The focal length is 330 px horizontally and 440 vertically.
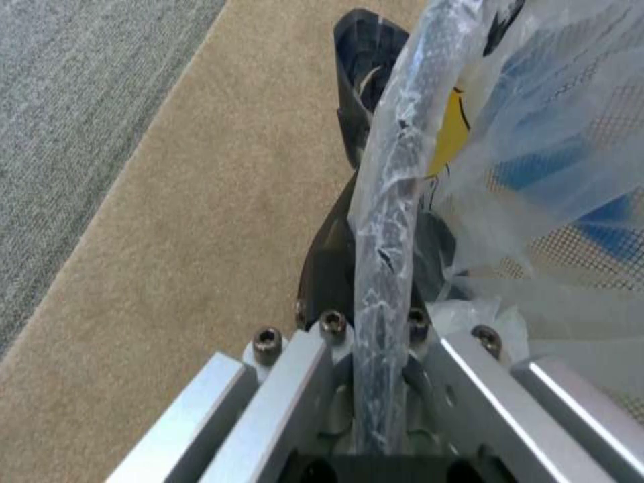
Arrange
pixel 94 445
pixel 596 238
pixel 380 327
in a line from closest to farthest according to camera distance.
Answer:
1. pixel 380 327
2. pixel 596 238
3. pixel 94 445

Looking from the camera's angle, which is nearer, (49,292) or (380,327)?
(380,327)

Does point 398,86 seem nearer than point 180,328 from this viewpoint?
Yes

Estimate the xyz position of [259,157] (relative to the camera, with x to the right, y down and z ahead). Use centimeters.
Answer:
(-9.0, -9.6, 48.2)

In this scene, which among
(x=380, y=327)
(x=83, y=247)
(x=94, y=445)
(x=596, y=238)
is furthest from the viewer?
(x=83, y=247)

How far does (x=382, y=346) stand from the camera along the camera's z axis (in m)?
0.09

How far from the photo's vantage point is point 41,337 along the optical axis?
33.9 centimetres

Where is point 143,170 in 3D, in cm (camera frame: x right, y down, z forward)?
(-23.1, -7.2, 42.3)

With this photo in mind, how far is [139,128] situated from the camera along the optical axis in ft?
1.47

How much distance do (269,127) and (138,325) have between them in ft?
0.91

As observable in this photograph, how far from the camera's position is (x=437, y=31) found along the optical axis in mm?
98

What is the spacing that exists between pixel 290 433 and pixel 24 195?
474 mm

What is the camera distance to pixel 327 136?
0.52 meters

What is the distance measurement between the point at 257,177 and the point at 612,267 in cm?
39.3

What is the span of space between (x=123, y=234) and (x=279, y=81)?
0.29 meters

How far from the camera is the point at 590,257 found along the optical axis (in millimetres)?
206

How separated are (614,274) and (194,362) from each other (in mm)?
376

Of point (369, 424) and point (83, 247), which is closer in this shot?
point (369, 424)

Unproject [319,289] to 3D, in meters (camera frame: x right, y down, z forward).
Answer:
(0.000, 0.012, 0.116)

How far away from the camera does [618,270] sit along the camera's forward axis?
7.72 inches

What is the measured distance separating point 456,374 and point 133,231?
0.41 meters

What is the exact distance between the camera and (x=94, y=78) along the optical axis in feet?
1.49

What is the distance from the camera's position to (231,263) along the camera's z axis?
1.374 feet
